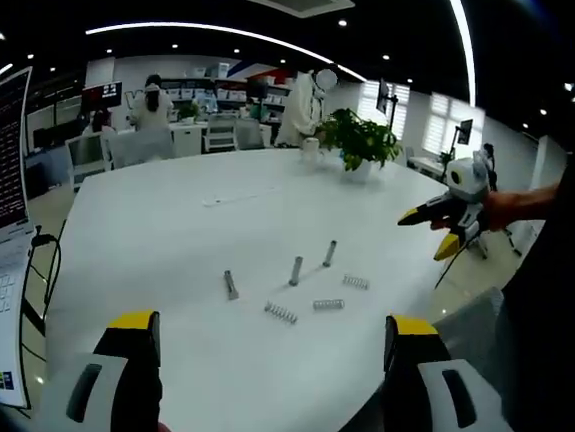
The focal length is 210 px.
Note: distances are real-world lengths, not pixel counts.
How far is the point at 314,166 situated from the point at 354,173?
262mm

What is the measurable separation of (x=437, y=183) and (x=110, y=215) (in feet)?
6.95

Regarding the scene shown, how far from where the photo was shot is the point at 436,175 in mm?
2840

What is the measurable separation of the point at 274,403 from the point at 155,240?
39.6cm

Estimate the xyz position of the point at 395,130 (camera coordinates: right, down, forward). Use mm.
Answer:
(2932, -2307, 4856)

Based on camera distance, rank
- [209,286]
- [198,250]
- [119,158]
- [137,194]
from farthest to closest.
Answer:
1. [119,158]
2. [137,194]
3. [198,250]
4. [209,286]

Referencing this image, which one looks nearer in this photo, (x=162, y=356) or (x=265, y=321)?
(x=162, y=356)

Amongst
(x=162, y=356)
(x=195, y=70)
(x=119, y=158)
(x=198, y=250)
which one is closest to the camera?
(x=162, y=356)

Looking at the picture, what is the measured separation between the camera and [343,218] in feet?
2.04

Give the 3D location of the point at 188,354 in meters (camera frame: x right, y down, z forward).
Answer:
(-0.127, 0.181, 0.211)

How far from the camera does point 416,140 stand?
452.9 cm

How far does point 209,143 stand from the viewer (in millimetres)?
2839

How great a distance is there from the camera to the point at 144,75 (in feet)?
11.68

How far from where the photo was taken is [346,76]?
214.30 inches

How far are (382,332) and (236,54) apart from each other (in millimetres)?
6544

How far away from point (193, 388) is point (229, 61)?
6.55 m

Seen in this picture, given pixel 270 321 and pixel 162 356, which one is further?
pixel 270 321

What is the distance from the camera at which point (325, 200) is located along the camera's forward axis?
724 mm

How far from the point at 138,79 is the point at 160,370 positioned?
6122 mm

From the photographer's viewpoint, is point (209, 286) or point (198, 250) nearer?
point (209, 286)

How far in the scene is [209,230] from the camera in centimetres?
47.1

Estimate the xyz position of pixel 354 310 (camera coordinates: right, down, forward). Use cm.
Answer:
(11.5, 15.9, 32.2)

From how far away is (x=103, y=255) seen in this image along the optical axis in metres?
0.32
